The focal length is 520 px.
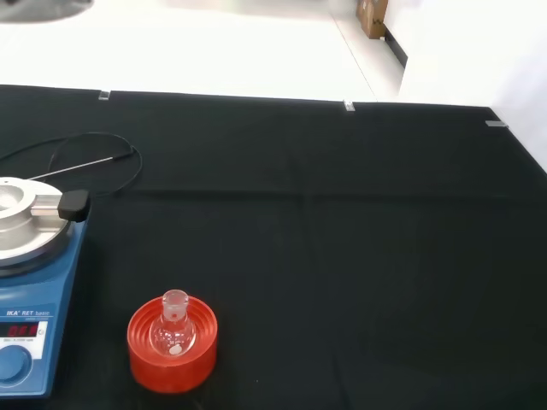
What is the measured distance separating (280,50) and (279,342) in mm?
2177

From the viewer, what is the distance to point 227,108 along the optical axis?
1.04 metres

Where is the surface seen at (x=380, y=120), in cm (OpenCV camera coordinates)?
(21.7, -17.7, 107.8)

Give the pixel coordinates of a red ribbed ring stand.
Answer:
(171,366)

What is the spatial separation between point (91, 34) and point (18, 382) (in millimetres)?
2274

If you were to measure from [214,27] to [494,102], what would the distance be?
6.161ft

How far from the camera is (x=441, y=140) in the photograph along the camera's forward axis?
1039 millimetres

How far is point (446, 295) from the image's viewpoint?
71.1cm

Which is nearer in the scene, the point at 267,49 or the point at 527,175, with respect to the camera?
the point at 527,175

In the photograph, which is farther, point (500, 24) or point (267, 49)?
point (267, 49)

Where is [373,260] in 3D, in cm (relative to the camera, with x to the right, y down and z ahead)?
(13.9, 7.9, 74.6)

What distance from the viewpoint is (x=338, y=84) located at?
2381 mm

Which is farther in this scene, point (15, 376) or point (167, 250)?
point (167, 250)

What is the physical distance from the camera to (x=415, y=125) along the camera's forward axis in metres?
1.07

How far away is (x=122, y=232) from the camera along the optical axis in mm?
736

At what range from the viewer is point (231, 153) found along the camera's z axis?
36.28 inches

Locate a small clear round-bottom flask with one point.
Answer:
[174,328]

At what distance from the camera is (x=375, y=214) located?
2.725 ft

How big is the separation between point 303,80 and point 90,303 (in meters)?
1.90
